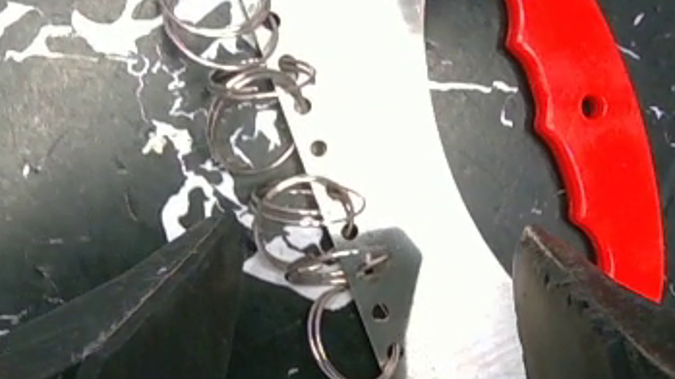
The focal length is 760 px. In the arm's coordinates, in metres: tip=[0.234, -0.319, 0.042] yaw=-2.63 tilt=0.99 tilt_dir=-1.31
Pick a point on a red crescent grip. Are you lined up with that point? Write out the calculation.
Red crescent grip: at (586, 113)
Spot straight below the gripper: (337, 239)
Offset right in the picture ≈ 0.066 m
Offset up in the picture ≈ 0.032 m
Picture right, in the arm's axes = (cos(yaw), sin(yaw)) = (cos(-2.63), sin(-2.63)) = (-0.872, -0.490)
Picture up, in the arm's axes = (-sin(yaw), cos(yaw)) = (0.490, -0.872)
Move = offset right × picture right + offset up × picture up = 0.066 × (-0.872, -0.490) + 0.032 × (0.490, -0.872) = (-0.042, -0.060) m
Target = tip + move = (0.234, -0.319) + (-0.042, -0.060) = (0.192, -0.379) m
Length of the move = √((-0.042)² + (-0.060)²) = 0.073 m
Lined up (within 0.02 m)? 0.073 ≥ 0.02, so no
